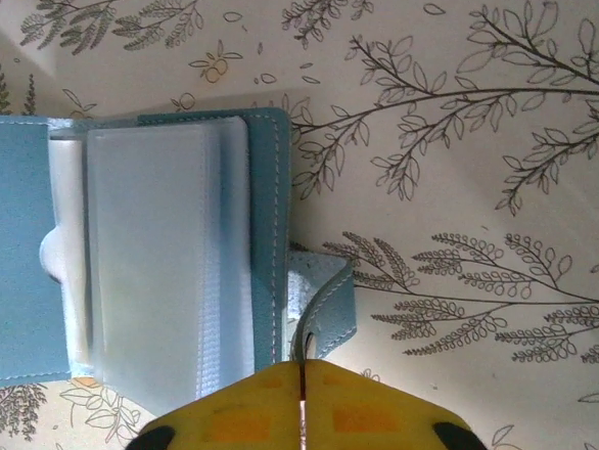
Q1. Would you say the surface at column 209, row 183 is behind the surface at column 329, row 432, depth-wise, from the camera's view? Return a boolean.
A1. True

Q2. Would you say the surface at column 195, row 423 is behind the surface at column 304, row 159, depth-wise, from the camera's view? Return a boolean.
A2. False

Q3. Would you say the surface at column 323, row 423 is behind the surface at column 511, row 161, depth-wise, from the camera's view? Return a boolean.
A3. False

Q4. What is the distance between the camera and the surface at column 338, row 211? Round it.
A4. About 0.12 m

